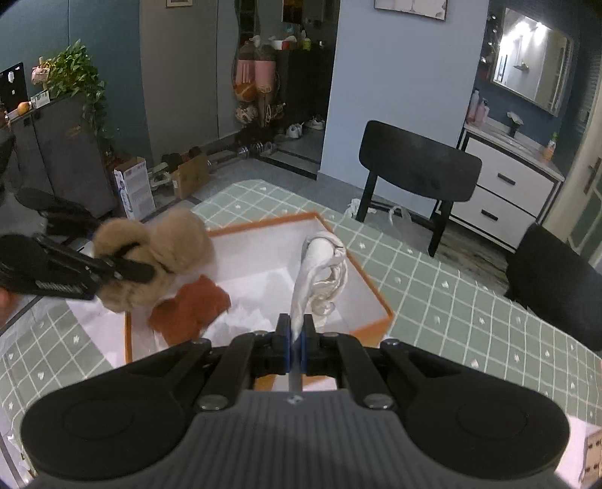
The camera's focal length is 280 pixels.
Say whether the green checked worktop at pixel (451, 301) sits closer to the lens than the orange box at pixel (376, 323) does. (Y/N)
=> N
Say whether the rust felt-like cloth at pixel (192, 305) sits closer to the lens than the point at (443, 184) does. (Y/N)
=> Y
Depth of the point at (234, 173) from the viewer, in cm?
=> Close to 225.2 centimetres.
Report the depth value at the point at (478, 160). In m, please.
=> I'd estimate 0.746 metres.
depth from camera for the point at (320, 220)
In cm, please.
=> The point at (320, 220) sits about 44.1 centimetres away.
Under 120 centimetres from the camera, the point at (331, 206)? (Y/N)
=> N
